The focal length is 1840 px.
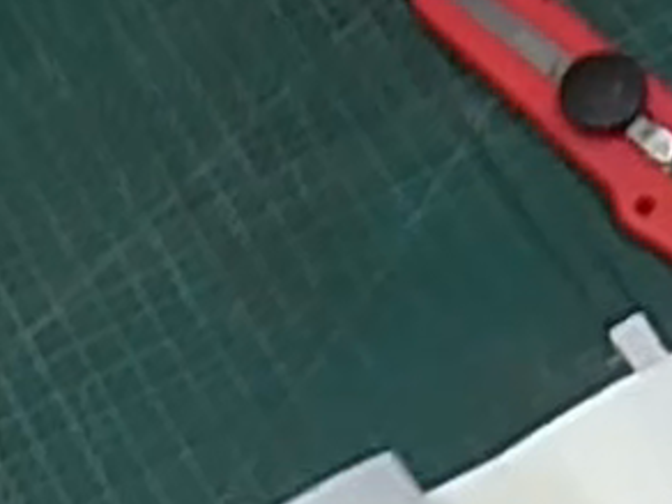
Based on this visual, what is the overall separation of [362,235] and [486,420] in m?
0.059

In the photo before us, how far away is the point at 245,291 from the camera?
1.532 feet

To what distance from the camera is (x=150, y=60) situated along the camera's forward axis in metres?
0.504

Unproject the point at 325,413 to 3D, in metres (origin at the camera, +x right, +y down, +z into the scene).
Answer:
(-0.002, 0.040, 0.452)

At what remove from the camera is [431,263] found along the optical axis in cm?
47.1

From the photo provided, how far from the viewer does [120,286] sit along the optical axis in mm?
470

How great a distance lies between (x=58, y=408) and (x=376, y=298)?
0.083 metres

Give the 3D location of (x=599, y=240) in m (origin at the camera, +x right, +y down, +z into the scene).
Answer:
(0.067, -0.003, 0.467)

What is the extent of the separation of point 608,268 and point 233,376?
98mm

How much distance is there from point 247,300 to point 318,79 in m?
0.068

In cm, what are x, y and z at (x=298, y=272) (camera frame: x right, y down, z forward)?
(-0.9, 0.5, 46.9)

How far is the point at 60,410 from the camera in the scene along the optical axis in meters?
0.454

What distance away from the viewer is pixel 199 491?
0.442 metres

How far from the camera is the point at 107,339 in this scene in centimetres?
46.2

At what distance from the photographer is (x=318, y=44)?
1.643 ft

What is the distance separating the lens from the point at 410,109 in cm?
48.9
